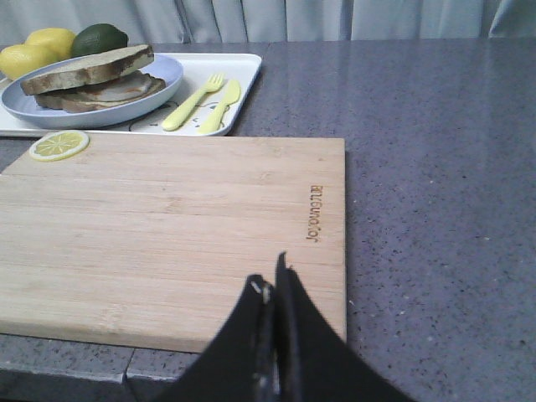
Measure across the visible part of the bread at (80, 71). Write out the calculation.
Actual span ~ 16.5 cm
Edges: (21, 85), (153, 55)
Apparent span = sqrt((153 - 21)**2 + (85 - 55)**2) = 135 px
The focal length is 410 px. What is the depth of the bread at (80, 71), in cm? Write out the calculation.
Distance from the camera = focal length * actual span / apparent span = 410 * 16.5 / 135 = 50.1 cm
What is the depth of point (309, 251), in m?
0.292
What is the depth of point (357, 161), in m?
0.414
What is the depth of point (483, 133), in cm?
44.2
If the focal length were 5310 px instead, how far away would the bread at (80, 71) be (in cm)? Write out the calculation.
Distance from the camera = focal length * actual span / apparent span = 5310 * 16.5 / 135 = 649.0 cm
